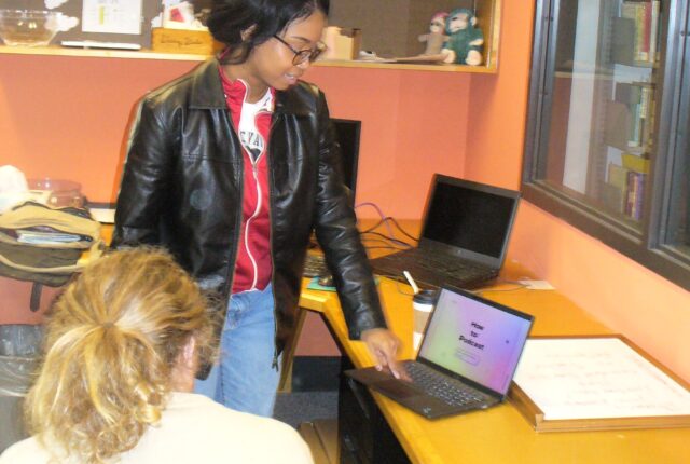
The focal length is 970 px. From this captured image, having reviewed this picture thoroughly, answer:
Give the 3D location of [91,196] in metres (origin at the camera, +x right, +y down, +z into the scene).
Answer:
(-0.90, -0.12, 3.45)

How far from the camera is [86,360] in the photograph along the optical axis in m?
1.18

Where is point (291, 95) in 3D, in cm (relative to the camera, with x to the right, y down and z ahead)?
(-12, -29, 210)

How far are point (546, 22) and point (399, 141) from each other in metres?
0.84

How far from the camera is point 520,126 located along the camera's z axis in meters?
3.00

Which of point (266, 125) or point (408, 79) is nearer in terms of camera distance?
point (266, 125)

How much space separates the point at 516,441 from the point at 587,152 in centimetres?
162

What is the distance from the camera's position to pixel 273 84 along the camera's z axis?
197 cm

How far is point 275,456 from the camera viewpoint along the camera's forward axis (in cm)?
126

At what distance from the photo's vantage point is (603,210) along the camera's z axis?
253 centimetres

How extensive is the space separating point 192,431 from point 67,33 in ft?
7.54

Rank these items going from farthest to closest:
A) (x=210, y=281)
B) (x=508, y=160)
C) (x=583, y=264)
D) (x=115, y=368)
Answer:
1. (x=508, y=160)
2. (x=583, y=264)
3. (x=210, y=281)
4. (x=115, y=368)

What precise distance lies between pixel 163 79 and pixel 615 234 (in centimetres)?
174

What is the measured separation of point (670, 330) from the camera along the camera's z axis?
211cm

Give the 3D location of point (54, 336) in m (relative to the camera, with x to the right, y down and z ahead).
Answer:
(-0.38, 0.13, 1.25)

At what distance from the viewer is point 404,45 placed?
3363 millimetres

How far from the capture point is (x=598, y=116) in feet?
10.3

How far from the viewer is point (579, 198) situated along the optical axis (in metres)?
2.71

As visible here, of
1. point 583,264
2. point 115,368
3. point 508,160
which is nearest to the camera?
point 115,368

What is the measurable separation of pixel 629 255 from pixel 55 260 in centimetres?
158

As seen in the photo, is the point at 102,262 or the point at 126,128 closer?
the point at 102,262

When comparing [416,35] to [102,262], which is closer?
[102,262]

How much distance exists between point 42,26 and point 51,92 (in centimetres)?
31
